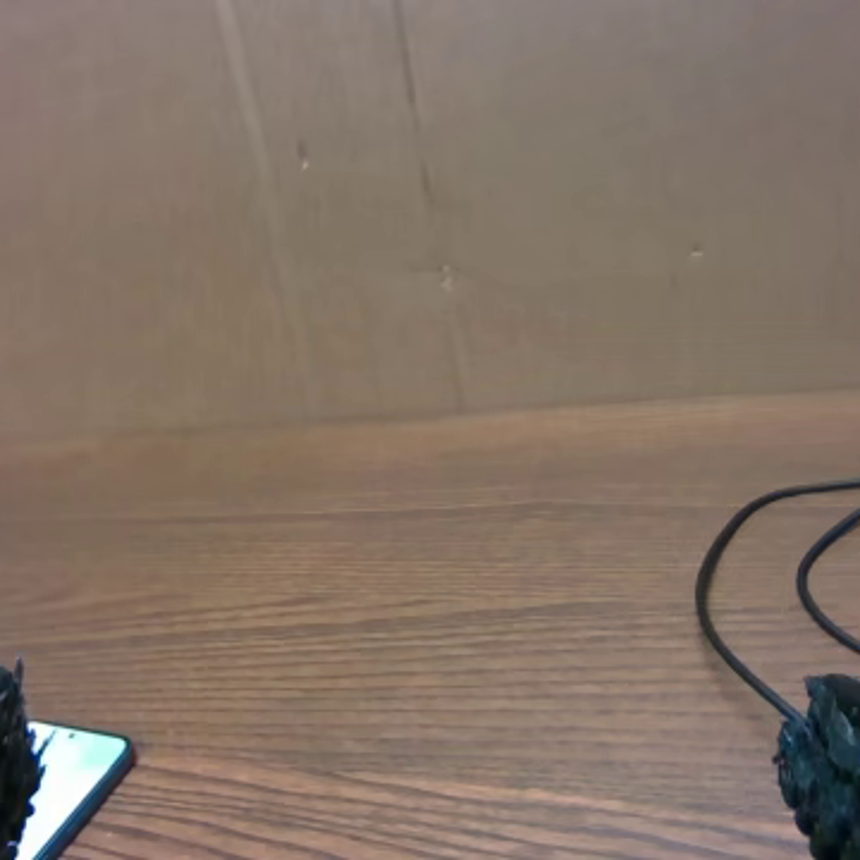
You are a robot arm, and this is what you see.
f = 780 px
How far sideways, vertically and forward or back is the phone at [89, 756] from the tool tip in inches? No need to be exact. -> 6 inches left; 9 inches down; 7 inches forward
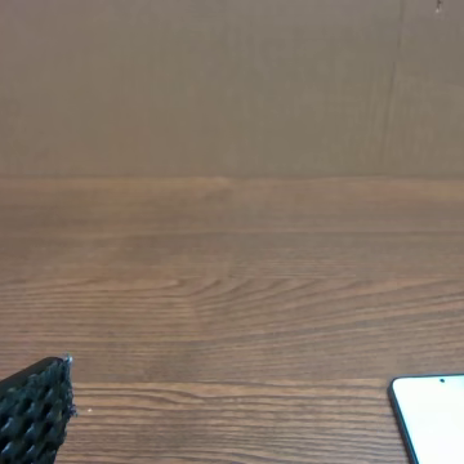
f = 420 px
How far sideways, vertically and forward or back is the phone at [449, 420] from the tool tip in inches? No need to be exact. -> 5 inches right; 6 inches down; 5 inches forward
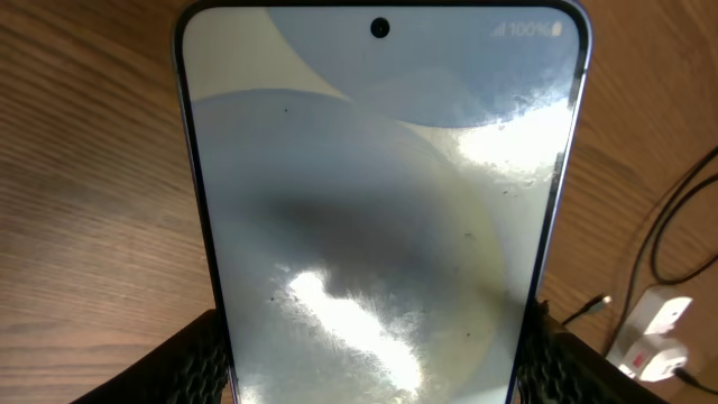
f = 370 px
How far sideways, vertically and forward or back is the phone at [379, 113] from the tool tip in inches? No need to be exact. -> 0 inches right; 2 inches up; 0 inches forward
